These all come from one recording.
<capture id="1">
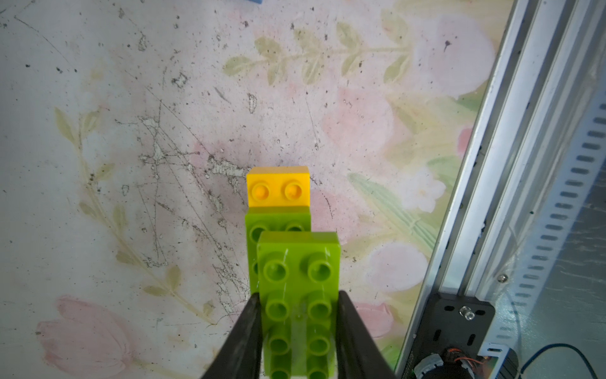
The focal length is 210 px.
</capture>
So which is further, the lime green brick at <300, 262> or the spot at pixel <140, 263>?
spot at pixel <140, 263>
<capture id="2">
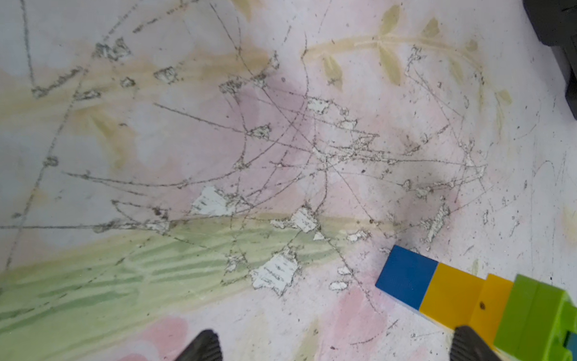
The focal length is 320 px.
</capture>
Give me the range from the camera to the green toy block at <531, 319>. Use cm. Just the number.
12.2
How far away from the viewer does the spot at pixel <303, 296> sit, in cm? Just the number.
19.7
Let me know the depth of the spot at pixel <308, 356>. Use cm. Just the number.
20.4
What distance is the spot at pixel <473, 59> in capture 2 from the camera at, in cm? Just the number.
25.4
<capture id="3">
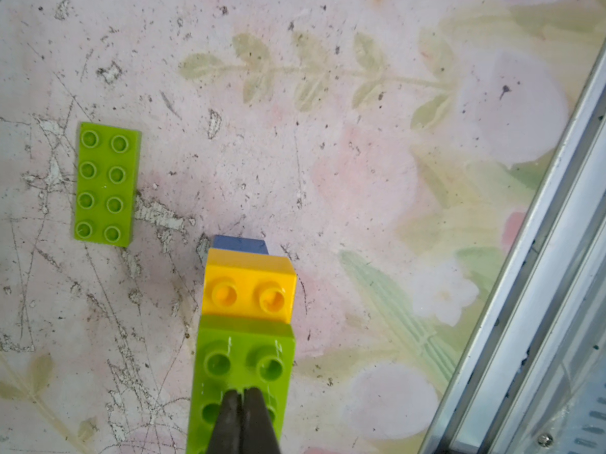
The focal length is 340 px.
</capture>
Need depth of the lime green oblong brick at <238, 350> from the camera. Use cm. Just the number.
10.5
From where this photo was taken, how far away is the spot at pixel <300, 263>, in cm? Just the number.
22.2
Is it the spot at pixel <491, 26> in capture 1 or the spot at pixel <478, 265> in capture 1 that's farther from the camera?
spot at pixel <478, 265> in capture 1
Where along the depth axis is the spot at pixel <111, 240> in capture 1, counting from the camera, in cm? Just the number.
21.7
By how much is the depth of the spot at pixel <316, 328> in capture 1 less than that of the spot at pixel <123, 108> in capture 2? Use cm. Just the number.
5.8
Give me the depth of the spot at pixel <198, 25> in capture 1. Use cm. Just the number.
17.3
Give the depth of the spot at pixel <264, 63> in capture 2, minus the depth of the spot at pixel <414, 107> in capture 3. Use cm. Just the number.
-4.9
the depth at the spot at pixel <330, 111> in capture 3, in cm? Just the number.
20.5
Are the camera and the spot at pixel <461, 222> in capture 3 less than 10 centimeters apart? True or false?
False.
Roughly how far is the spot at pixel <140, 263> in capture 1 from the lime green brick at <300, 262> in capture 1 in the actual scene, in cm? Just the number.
22.8
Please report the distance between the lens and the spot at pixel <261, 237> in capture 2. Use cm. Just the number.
17.8
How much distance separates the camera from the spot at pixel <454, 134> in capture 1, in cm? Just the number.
19.7
